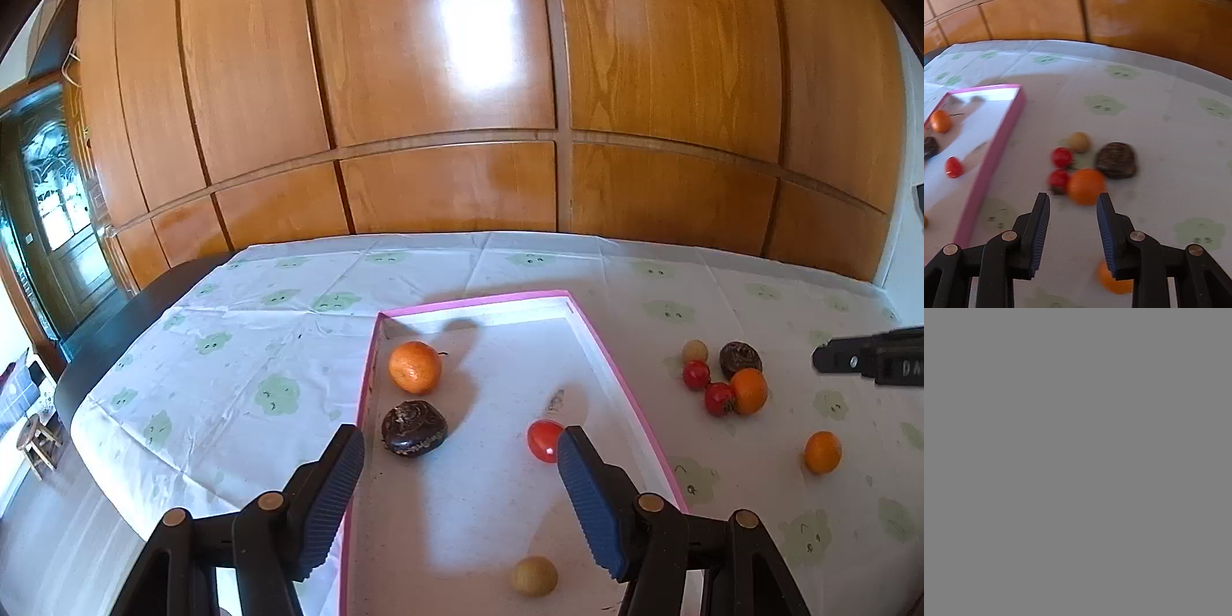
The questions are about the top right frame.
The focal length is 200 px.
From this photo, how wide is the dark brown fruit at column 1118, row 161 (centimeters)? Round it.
5 cm.

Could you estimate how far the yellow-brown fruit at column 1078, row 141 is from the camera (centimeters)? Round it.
24 cm.

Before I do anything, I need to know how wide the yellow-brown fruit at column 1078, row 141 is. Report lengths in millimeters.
30 mm.

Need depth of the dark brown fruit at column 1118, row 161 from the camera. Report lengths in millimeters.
214 mm.

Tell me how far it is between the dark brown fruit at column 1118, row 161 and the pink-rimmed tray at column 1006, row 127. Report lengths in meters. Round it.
0.16 m.

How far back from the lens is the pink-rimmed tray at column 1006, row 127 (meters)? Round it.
0.27 m.

